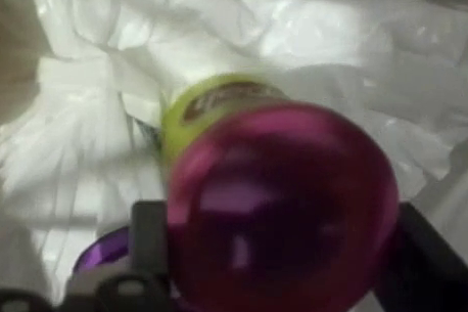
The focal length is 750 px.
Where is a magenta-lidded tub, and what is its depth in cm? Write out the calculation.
Position in the image: (283, 224)
Opposite edges: (167, 213), (398, 194)
Size in pixels = √((398 − 167)² + (213 − 194)²) = 232 px
True size ≈ 4.6 cm
Depth = focal length × true size ÷ size in pixels = 750 × 4.6 ÷ 232 = 14.9 cm
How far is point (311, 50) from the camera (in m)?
0.195
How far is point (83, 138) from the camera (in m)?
0.202
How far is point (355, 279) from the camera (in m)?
0.150
